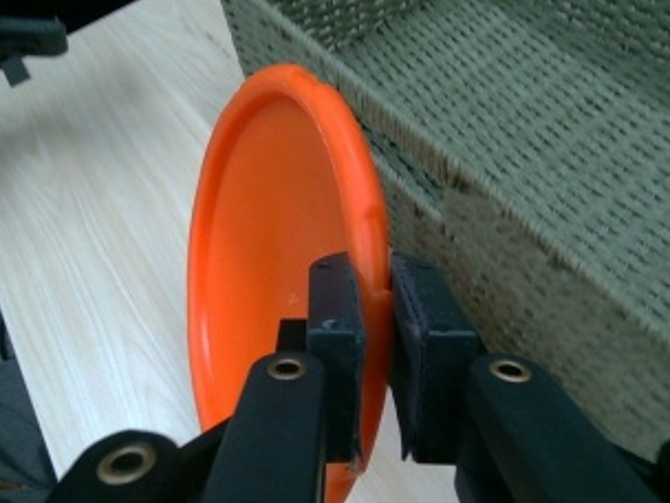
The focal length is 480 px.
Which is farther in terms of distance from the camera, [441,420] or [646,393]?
[646,393]

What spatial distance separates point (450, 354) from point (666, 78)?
0.403m

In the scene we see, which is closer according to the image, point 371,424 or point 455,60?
point 371,424

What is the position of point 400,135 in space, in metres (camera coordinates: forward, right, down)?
(0.230, 0.031, -0.055)

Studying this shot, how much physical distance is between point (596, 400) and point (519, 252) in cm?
7.7

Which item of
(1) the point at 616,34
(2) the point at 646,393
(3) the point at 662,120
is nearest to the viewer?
(2) the point at 646,393

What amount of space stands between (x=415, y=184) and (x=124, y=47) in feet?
1.249

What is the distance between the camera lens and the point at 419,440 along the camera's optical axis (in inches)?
3.05

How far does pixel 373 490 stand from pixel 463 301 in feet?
0.374

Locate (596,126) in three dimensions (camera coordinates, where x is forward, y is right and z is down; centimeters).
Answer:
(35.5, 19.1, -9.1)

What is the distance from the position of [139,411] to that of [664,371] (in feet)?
0.889

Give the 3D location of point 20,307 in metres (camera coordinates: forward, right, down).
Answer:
(0.339, -0.228, 0.041)

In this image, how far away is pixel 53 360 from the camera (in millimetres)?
315

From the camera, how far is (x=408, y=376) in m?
0.080

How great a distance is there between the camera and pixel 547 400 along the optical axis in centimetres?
6.3

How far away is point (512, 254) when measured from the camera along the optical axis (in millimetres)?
208

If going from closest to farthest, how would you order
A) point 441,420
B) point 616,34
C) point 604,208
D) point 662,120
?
point 441,420 < point 604,208 < point 662,120 < point 616,34

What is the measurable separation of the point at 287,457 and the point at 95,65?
1.728 feet

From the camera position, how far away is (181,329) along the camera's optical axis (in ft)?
1.034

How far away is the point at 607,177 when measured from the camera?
13.08 inches

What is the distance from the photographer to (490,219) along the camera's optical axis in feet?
0.683

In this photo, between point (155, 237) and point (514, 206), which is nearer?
point (514, 206)

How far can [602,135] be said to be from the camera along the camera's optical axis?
13.80 inches
